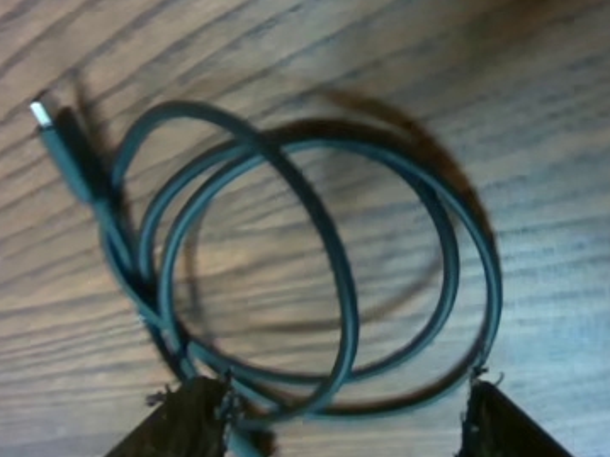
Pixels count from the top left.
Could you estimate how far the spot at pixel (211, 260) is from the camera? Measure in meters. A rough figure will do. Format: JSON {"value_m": 0.17}
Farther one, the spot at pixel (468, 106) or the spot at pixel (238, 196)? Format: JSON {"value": "spot at pixel (238, 196)"}
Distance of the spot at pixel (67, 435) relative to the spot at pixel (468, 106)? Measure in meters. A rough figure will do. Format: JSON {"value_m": 0.22}
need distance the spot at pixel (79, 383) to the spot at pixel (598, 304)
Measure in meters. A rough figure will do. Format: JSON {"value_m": 0.19}
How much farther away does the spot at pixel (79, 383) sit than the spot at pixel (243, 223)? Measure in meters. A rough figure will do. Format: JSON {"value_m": 0.06}
